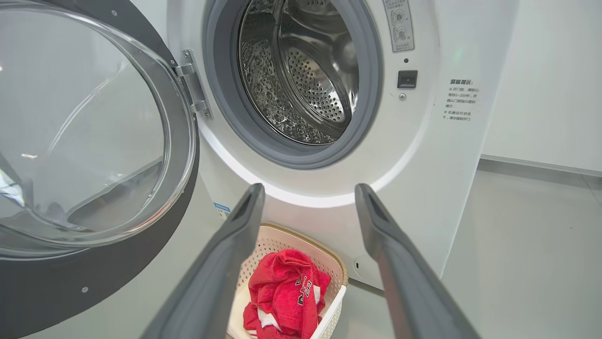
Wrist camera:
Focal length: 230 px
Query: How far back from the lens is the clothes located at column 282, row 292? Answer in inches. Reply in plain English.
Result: The clothes located at column 282, row 292 sits 16.3 inches from the camera.
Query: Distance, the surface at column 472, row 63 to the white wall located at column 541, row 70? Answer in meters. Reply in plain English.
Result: The Euclidean distance from the surface at column 472, row 63 to the white wall located at column 541, row 70 measures 0.630 meters.
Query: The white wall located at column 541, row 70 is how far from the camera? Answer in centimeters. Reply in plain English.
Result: From where the picture was taken, the white wall located at column 541, row 70 is about 58.5 centimeters away.
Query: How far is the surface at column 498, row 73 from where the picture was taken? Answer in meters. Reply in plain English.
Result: The range from the camera to the surface at column 498, row 73 is 0.213 meters.
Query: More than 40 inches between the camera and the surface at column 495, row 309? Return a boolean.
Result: false
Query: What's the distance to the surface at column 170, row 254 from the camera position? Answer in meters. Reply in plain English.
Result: Along the camera's viewing axis, the surface at column 170, row 254 is 0.687 meters out.
